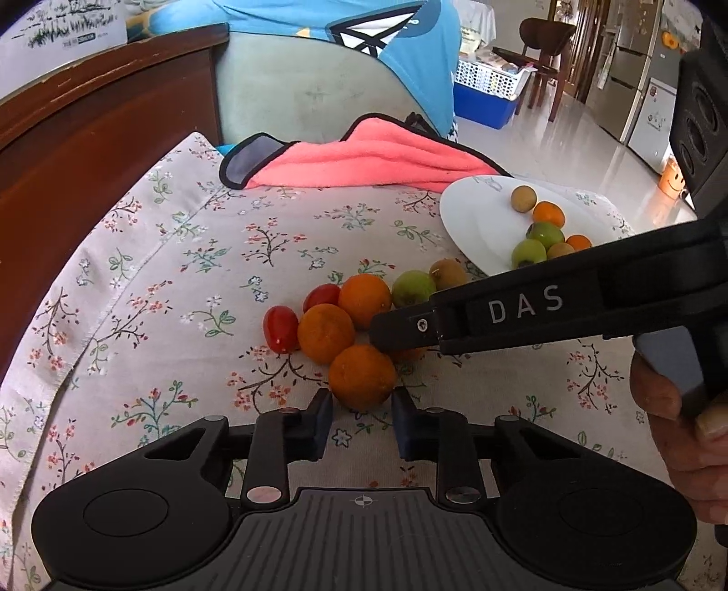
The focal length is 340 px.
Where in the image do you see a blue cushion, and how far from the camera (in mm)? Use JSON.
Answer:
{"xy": [364, 40], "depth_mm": 299}

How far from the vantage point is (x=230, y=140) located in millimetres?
418

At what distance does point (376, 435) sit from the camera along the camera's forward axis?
163mm

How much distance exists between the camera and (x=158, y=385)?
6.62 inches

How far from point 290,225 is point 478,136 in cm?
145.5

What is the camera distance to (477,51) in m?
1.237

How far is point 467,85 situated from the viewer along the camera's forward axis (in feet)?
4.556

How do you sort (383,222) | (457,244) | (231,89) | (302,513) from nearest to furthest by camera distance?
(302,513) → (457,244) → (383,222) → (231,89)

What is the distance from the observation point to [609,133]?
212.8 centimetres

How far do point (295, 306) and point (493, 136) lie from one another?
1.605 metres

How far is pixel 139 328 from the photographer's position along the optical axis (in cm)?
19.3

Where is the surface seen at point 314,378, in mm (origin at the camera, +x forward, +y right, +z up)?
(181, -28, -35)

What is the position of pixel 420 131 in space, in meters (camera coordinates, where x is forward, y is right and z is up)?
(0.326, 0.060, 0.196)

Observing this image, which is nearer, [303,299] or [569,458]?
[569,458]

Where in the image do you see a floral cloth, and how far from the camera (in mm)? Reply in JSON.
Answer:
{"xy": [190, 255], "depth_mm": 241}

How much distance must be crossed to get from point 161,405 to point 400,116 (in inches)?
15.52

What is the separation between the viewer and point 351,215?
288mm

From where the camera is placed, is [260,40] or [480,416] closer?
[480,416]

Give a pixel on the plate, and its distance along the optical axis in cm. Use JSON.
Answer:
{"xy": [473, 227], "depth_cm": 27.3}
